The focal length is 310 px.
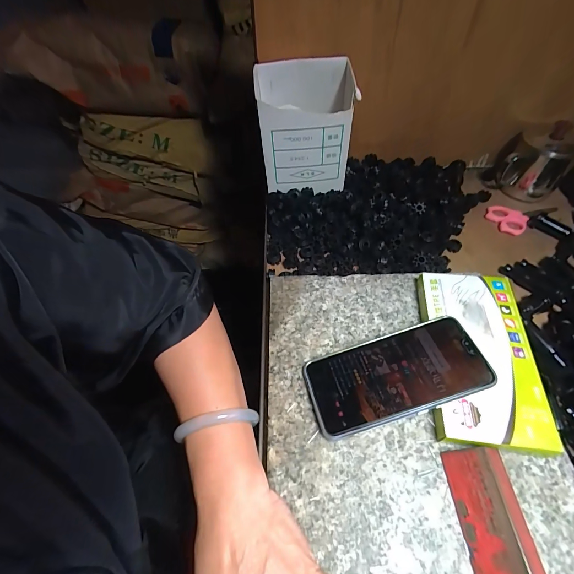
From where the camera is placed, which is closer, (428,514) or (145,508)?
(428,514)

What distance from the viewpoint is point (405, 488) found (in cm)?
25.3

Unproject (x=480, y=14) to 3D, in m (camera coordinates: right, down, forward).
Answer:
(0.232, -0.328, 0.382)

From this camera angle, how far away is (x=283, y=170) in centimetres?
44.2

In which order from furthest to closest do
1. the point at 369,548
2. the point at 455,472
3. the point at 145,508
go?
the point at 145,508 > the point at 455,472 > the point at 369,548

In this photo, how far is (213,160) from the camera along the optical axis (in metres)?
0.943

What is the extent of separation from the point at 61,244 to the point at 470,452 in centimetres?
34.6

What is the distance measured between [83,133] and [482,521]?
46.01 inches

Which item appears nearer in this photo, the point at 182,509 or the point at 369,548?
the point at 369,548

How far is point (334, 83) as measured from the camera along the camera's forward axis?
0.414 metres

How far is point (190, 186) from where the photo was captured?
3.379 ft

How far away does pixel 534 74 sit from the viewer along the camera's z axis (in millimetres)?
430

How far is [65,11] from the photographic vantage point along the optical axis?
71.1cm

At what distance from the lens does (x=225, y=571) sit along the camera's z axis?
0.201 metres

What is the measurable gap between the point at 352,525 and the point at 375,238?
31.8cm

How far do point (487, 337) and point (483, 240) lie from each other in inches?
7.94

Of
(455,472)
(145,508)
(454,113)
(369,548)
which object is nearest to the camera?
(369,548)

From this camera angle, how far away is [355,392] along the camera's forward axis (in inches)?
11.17

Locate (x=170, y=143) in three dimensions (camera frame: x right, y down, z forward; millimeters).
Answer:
(-337, -414, 915)

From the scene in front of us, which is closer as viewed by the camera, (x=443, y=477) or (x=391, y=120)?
(x=443, y=477)

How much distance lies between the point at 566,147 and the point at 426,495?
0.514 metres

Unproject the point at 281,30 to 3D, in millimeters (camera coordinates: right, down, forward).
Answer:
(-9, -392, 487)

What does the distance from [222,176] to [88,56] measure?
405mm
